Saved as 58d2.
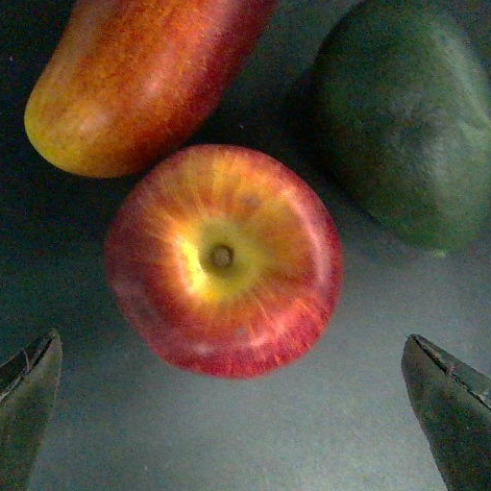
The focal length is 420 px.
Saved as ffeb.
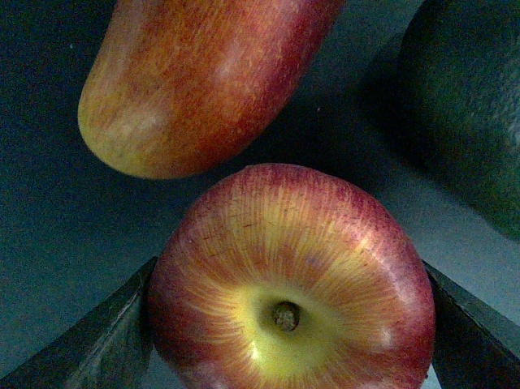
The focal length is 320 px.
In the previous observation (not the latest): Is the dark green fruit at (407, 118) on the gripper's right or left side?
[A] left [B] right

B

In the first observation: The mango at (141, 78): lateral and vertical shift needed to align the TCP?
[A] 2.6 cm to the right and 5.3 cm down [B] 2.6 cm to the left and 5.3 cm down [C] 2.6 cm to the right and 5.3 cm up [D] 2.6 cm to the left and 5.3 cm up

D

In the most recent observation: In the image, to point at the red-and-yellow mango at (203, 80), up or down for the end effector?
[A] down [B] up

B

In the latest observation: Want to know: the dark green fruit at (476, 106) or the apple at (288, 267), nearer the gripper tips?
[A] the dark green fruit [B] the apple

B

